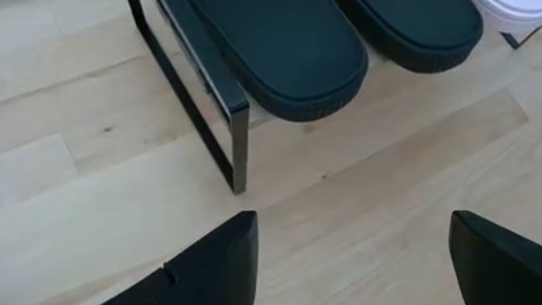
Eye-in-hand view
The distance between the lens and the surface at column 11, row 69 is 409 mm.
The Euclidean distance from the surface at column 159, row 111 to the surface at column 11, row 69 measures 133 mm.
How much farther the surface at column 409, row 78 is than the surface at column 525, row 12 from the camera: 178 mm.
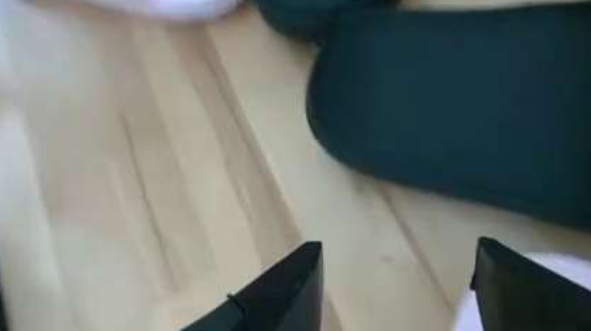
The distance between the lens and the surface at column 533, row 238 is 174 mm.
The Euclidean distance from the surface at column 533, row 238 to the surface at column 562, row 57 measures 73 mm.
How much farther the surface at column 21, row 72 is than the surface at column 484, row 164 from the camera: 175 mm.
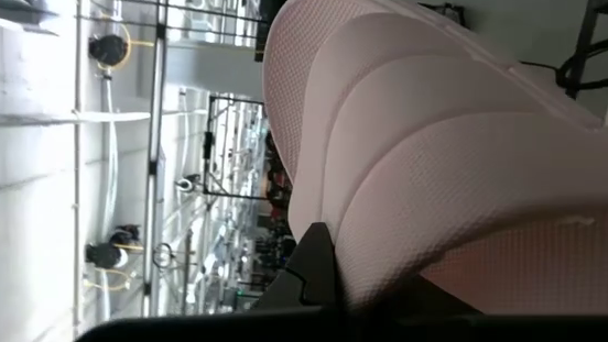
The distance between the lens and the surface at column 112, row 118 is 3521 mm.
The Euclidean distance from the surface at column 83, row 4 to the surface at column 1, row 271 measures 2213 mm.
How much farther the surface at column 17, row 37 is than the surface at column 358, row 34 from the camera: 2244 mm.
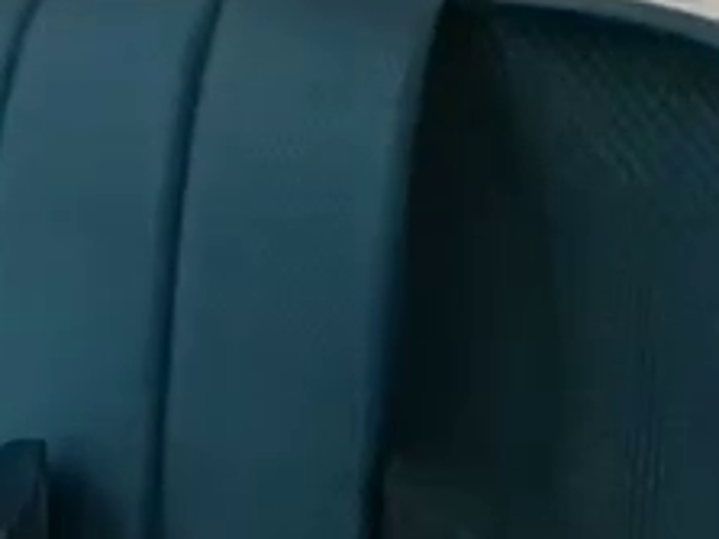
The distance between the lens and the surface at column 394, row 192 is 96 mm.
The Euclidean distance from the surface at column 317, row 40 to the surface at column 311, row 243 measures 19 mm.
